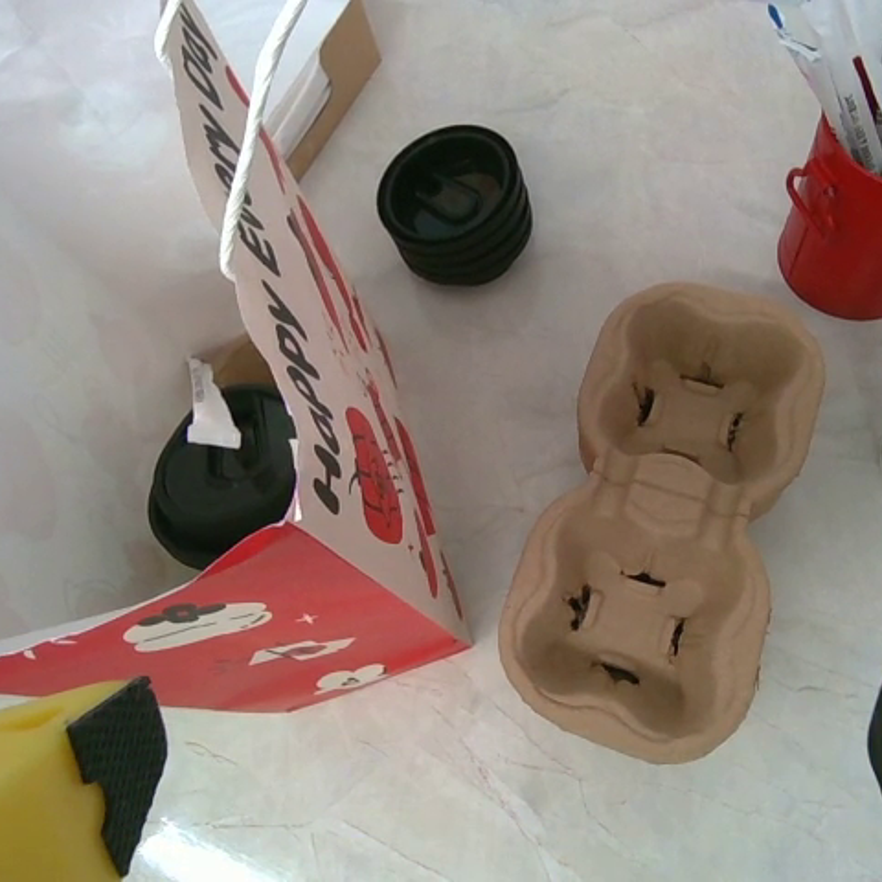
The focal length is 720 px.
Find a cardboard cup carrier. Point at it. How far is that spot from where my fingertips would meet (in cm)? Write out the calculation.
Where the fingertips would meet: pixel (515, 715), depth ~ 9.3 cm
Cardboard cup carrier: pixel (636, 610), depth ~ 33.7 cm
Ahead = object depth - fingertip depth = 33.7 - 9.3 = 24.4 cm
Right of the fingertips ~ 6.0 cm
Down from the fingertips ~ 4.3 cm
Distance = sqrt(ahead**2 + right**2 + down**2) = sqrt(24.4**2 + 6.0**2 + 4.3**2) = 25.5 cm
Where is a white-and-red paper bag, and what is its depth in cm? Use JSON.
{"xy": [339, 598], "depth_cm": 22.0}
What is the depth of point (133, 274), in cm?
35.1
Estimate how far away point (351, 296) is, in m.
0.380
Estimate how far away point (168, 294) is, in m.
0.373
